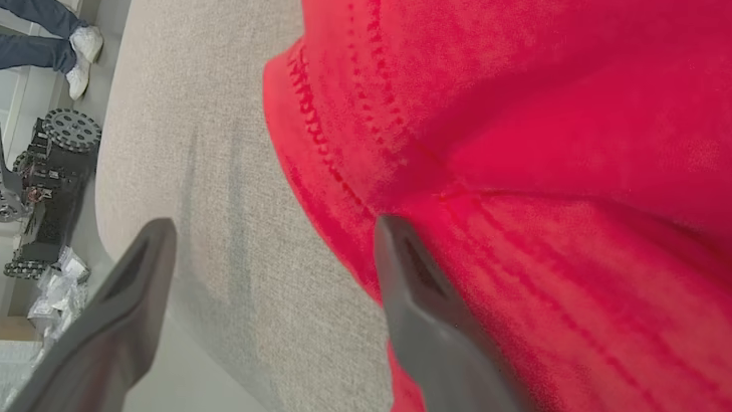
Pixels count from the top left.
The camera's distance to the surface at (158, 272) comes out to 8.5 centimeters.
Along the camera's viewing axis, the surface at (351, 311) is 15.6 centimeters out.
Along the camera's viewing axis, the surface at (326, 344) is 16.4 centimeters out.
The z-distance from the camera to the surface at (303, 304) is 17.5 centimeters.
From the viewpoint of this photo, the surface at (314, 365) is 16.7 centimeters away.
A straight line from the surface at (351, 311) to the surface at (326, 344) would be 1.8 centimeters long.
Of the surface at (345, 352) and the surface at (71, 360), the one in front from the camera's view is the surface at (71, 360).
